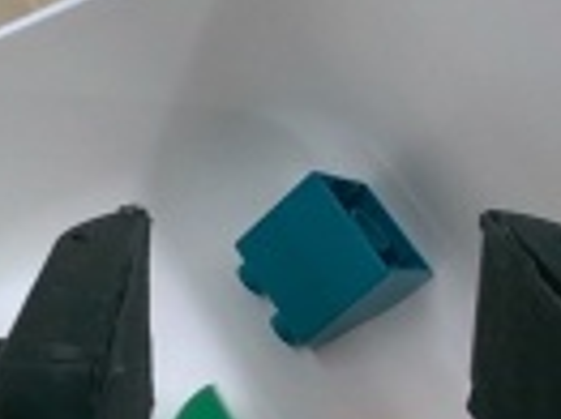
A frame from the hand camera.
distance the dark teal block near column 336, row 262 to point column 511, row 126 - 54 mm
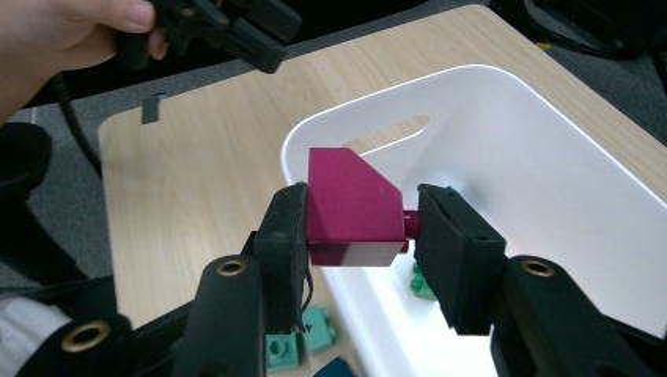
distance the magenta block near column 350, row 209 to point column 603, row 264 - 227 mm
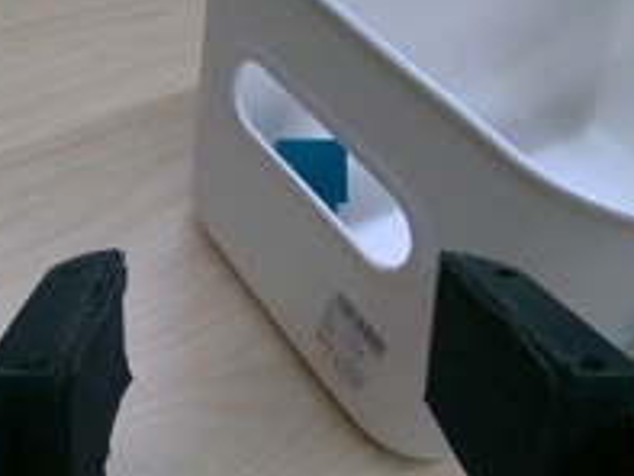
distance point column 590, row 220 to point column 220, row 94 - 138 mm
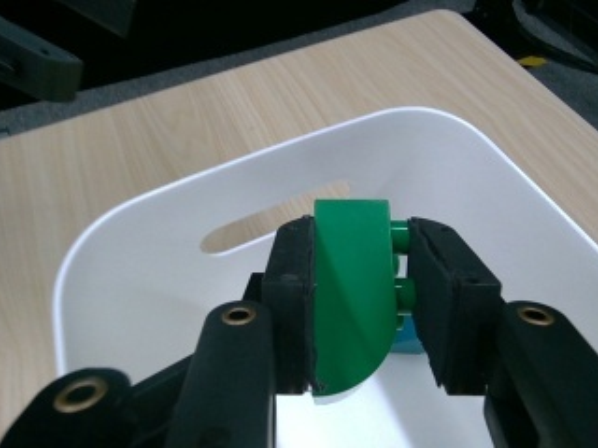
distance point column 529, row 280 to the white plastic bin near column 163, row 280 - 173 mm
